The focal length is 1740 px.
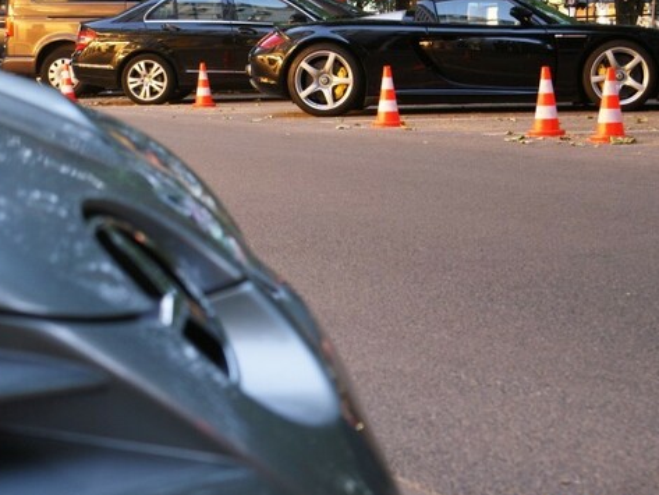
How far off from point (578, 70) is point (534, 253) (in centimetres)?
1084

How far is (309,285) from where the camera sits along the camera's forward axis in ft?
23.1

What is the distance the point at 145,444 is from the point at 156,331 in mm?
121

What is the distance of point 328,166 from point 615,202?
3018 mm

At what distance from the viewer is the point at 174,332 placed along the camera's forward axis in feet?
5.35

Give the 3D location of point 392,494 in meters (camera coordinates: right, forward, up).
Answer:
(0.06, 1.76, -0.25)

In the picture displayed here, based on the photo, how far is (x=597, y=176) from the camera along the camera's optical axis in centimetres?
1174

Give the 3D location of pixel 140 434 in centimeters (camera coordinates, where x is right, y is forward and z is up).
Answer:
(-17, 154, -16)

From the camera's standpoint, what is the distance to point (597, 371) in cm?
537

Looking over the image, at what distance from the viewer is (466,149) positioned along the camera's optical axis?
14136mm

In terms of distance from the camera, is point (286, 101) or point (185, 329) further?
point (286, 101)

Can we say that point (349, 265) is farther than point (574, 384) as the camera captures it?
Yes

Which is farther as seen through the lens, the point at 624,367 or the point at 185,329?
the point at 624,367

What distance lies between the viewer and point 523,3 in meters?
19.0

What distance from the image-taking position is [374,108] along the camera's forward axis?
68.3 feet

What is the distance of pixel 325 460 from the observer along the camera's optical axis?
5.40ft

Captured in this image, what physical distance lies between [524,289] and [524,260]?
0.82 m

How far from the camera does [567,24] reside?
18.6 metres

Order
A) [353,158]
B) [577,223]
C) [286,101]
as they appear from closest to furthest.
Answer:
[577,223], [353,158], [286,101]

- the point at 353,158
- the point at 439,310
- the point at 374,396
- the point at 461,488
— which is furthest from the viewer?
the point at 353,158

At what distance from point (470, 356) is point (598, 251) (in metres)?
2.57

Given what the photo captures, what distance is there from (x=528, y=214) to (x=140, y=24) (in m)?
13.6

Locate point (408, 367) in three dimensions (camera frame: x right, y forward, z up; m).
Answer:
(0.25, 5.44, -0.37)
